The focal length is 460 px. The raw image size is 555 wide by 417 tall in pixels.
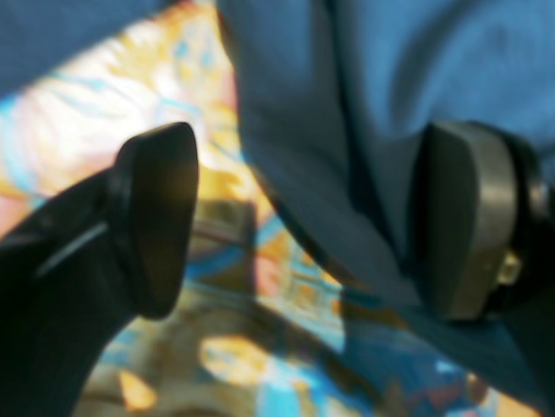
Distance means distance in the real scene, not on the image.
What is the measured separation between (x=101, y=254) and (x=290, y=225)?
0.274 feet

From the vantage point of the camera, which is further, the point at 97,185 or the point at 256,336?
the point at 256,336

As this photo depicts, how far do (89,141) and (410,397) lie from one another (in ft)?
0.45

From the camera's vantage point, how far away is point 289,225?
15.8 cm

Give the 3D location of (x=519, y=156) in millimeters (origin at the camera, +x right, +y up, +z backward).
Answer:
(44, 9, -79)

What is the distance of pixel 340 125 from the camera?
0.13 meters

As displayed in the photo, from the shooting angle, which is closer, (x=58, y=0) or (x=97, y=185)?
(x=97, y=185)

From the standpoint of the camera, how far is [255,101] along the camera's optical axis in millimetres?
137

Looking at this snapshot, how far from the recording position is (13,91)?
0.440ft

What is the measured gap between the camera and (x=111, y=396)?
0.14 metres

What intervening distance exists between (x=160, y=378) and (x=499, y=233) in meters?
0.11

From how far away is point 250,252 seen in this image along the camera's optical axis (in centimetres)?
15.3

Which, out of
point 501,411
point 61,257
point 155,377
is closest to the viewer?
point 61,257

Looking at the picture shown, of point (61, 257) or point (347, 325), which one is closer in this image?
point (61, 257)

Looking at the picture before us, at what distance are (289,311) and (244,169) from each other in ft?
0.16

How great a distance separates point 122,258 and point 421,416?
132 mm

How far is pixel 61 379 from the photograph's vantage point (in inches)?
3.07

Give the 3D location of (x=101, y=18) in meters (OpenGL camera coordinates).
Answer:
(-0.053, 0.058, -0.143)

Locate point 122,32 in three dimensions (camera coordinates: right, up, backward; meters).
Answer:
(-0.048, 0.055, -0.145)

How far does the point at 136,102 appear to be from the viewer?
14.4 centimetres

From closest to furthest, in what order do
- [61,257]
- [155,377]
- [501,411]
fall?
[61,257], [155,377], [501,411]

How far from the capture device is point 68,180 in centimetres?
13.7

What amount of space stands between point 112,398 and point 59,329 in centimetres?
6.9
